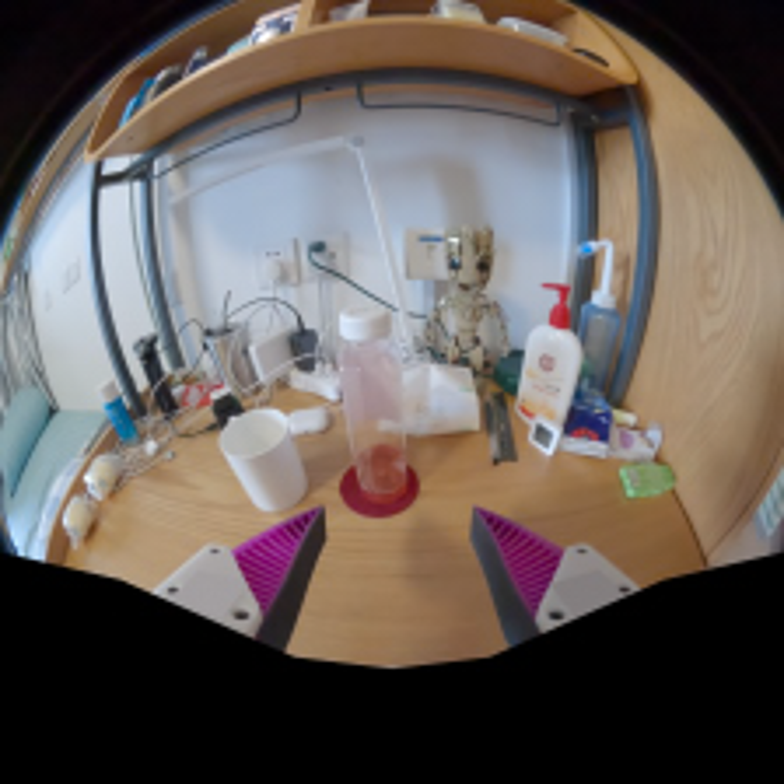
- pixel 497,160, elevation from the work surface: 14.5 in
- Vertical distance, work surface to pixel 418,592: 0.0 in
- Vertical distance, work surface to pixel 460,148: 15.2 in
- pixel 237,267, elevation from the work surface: 8.0 in
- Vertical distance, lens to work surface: 10.5 in
